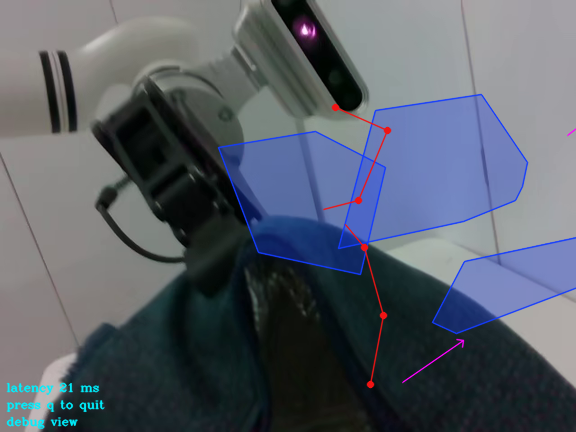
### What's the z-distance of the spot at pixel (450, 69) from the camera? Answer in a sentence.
The spot at pixel (450, 69) is at a depth of 0.65 m.

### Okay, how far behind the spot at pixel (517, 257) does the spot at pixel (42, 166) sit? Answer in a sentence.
The spot at pixel (42, 166) is farther from the camera than the spot at pixel (517, 257) by 0.77 m.

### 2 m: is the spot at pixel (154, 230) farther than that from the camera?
No

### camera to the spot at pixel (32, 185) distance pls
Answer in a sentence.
The camera depth at the spot at pixel (32, 185) is 1.43 m.

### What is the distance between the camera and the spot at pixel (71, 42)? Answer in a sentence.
The spot at pixel (71, 42) is at a depth of 1.36 m.

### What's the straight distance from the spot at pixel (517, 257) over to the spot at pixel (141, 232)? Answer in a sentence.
Measured point to point, the spot at pixel (517, 257) and the spot at pixel (141, 232) are 1.10 m apart.

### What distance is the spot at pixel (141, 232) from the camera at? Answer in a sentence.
The spot at pixel (141, 232) lies at roughly 1.51 m from the camera.

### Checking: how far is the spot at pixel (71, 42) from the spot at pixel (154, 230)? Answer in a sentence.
The spot at pixel (71, 42) and the spot at pixel (154, 230) sit about 0.52 m from each other.

